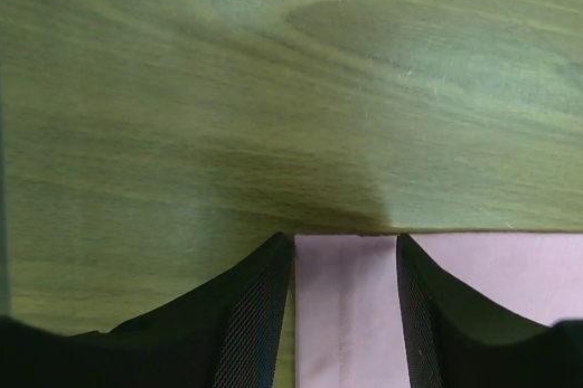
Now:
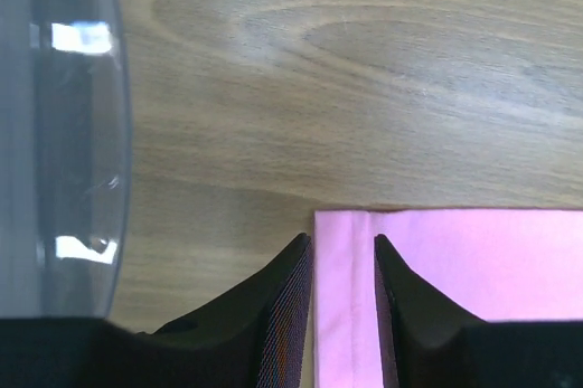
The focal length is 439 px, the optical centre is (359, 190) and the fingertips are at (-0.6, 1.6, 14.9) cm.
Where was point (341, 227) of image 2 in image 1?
[328, 252]
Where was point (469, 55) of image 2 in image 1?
[492, 47]
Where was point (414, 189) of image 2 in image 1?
[418, 209]
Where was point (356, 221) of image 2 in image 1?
[346, 246]
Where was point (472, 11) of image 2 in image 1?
out of view
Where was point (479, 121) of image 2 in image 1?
[500, 128]
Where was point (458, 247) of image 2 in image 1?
[468, 277]
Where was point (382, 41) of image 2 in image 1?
[386, 27]
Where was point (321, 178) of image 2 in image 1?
[306, 195]
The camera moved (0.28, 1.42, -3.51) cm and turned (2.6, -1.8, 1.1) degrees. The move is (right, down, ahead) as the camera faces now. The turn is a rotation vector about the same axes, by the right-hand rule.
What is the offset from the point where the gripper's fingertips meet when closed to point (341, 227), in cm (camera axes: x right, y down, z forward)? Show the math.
Same point in image 1: (328, 252)
Lens distortion: small
Corrected for the turn = (328, 252) rotated by (-2.6, 1.8, -1.1) degrees = (343, 273)
Shift in y = 273 - 227 = 46 px
Pixels from centre = 273 - 190 = 83 px
Depth = (focal length × move down - pixels from centre × move ahead) / shift = (439 × 1.42 - 83 × (-3.51)) / 46 = (623.38 - (-291.33)) / 46 = 914.71 / 46 = 19.9 cm
Right of the camera = (x - centre x) × depth / focal length = (341 - 359) × 19.9 / 439 = -0.8 cm
Down from the camera = (y - centre y) × depth / focal length = (227 - 190) × 19.9 / 439 = 1.7 cm
From the fingertips = (right, down, depth) - fingertips = (-0.8, 1.7, 19.9) - (-0.6, 1.6, 14.9) = (-0.2, 0.1, 5.0) cm
Is that point where the fingertips would close? no
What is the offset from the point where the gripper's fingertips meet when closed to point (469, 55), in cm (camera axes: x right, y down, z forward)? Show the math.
Same point in image 1: (492, 47)
Lens distortion: small
Corrected for the turn = (492, 47) rotated by (-2.6, 1.8, -1.1) degrees = (503, 65)
Shift in x = 503 - 469 = 34 px
Pixels from centre = 503 - 359 = 144 px
Depth = (focal length × move right - pixels from centre × move ahead) / shift = (439 × 0.28 - 144 × (-3.51)) / 34 = (122.92 - (-505.44)) / 34 = 628.36 / 34 = 18.5 cm
Right of the camera = (x - centre x) × depth / focal length = (469 - 359) × 18.5 / 439 = 4.6 cm
Down from the camera = (y - centre y) × depth / focal length = (55 - 190) × 18.5 / 439 = -5.7 cm
From the fingertips = (right, down, depth) - fingertips = (4.6, -5.7, 18.5) - (-0.6, 1.6, 14.9) = (5.2, -7.3, 3.6) cm
Is that point where the fingertips would close? no
